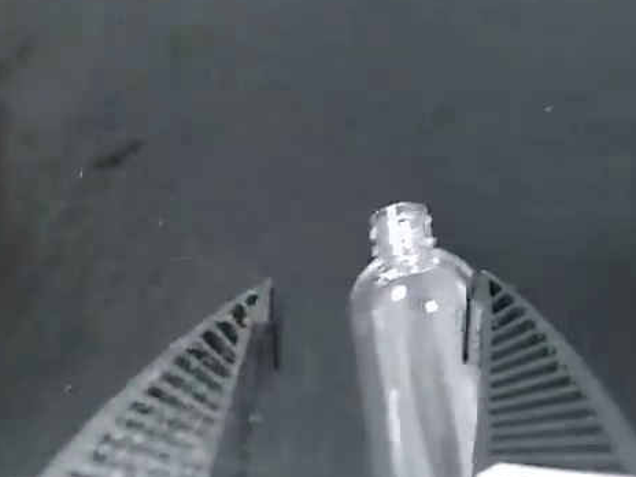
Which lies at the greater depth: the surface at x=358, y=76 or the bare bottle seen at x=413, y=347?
the surface at x=358, y=76

